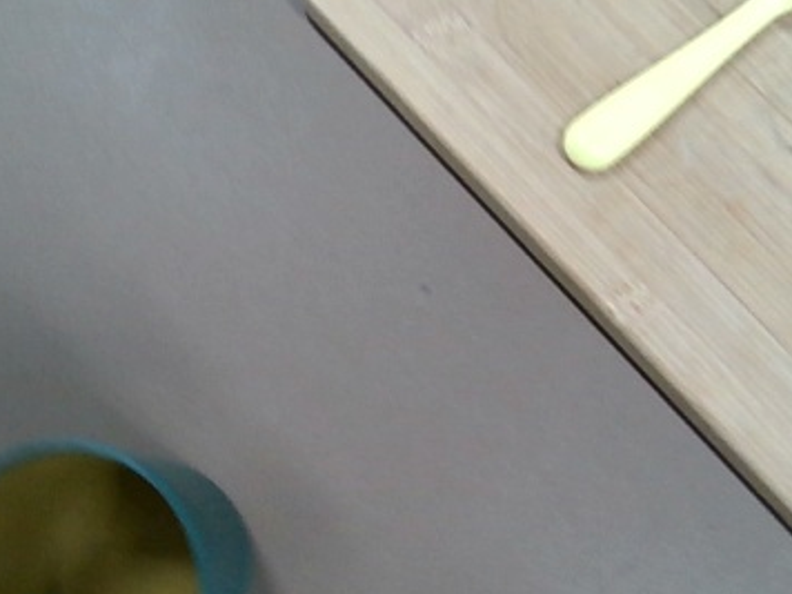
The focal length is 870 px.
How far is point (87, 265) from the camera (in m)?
0.35
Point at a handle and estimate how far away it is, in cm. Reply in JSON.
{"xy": [599, 139], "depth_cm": 33.3}
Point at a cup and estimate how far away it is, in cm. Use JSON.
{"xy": [114, 535], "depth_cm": 32.9}
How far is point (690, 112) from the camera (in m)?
0.34
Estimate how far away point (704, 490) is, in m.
0.33
